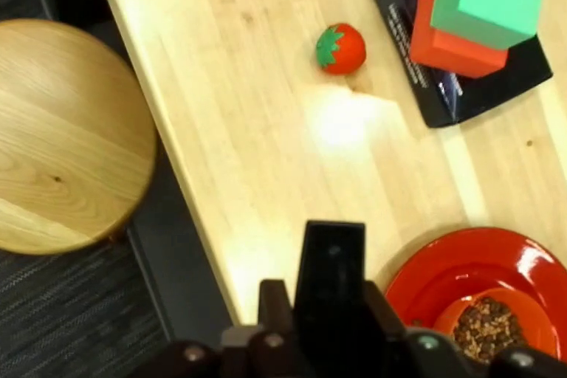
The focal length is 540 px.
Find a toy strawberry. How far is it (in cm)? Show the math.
Location: (341, 49)
Endpoints: (315, 49), (365, 49)
Apparent size = 365 - 315 = 50 px
Actual size ≈ 4.6 cm
Distance = focal length × actual size / apparent size = 540 × 4.6 / 50 = 49.7 cm
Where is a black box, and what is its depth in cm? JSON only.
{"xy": [443, 109], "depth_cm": 51.9}
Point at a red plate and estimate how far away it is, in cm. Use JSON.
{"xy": [424, 268], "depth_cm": 53.2}
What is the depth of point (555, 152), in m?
0.590
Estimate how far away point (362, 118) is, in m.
0.534
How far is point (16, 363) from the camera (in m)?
1.421
